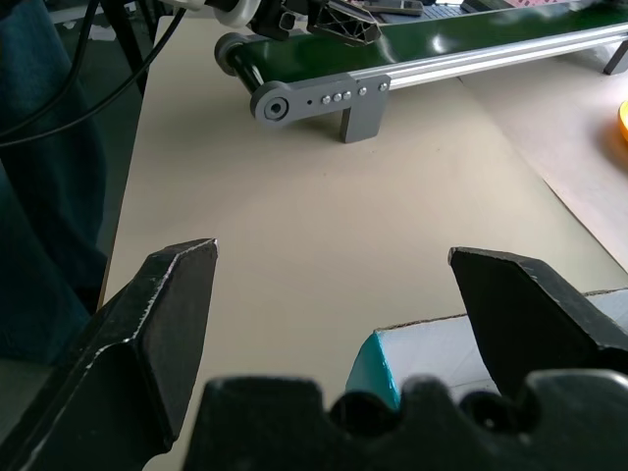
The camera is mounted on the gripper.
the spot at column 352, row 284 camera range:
257 mm
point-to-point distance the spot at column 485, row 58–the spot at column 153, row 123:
318 mm
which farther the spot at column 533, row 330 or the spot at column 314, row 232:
the spot at column 314, row 232
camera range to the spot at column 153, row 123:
363 mm
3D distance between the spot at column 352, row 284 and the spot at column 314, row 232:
52 mm
